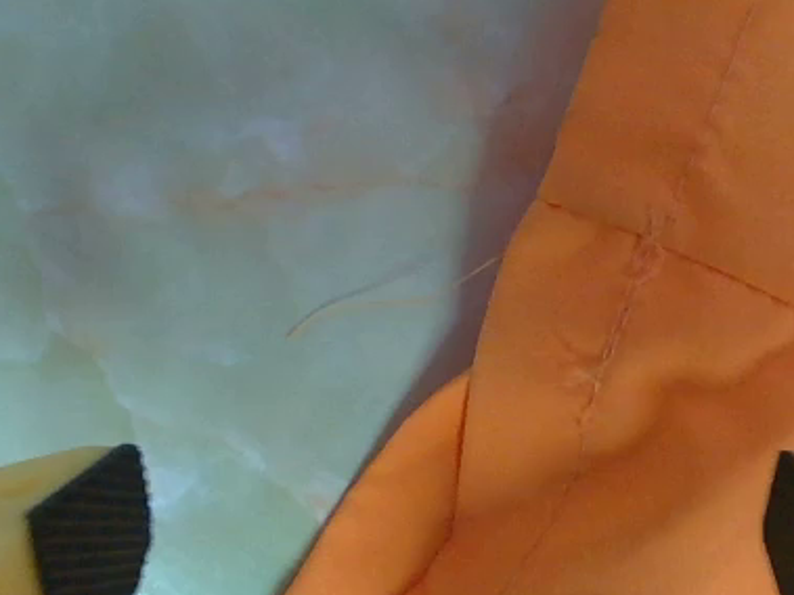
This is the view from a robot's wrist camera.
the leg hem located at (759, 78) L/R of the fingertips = Right
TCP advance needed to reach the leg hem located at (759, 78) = 0.046 m
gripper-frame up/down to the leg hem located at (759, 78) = Up 0.026 m
